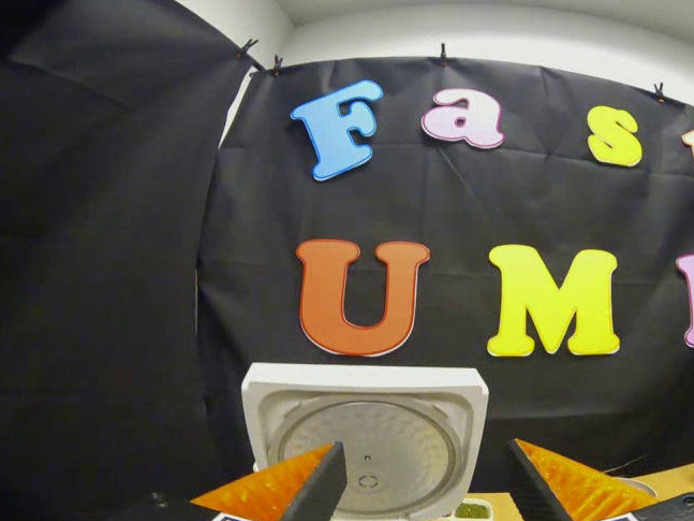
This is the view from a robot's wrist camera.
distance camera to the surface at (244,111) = 95.1 cm
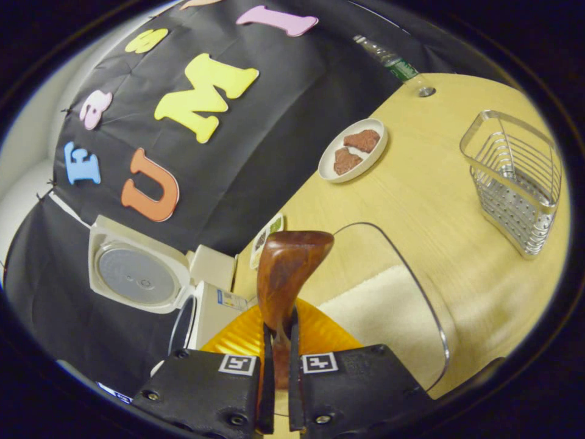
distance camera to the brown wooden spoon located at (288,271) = 8.0 cm
